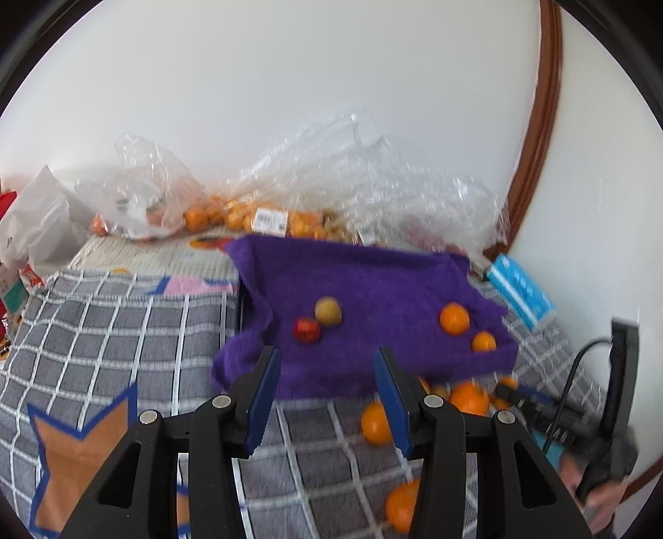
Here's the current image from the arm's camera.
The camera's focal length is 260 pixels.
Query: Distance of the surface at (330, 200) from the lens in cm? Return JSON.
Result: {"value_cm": 41.1}
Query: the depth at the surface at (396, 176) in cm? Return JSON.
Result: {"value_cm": 37.6}
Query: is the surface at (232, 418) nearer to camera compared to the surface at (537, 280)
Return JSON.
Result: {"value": true}
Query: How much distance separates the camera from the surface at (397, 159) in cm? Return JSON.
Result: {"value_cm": 44.0}
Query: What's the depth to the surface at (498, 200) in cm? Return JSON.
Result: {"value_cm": 47.3}
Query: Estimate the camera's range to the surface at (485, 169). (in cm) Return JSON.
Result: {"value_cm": 51.0}
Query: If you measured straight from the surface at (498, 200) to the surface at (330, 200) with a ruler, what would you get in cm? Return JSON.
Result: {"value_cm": 40.7}
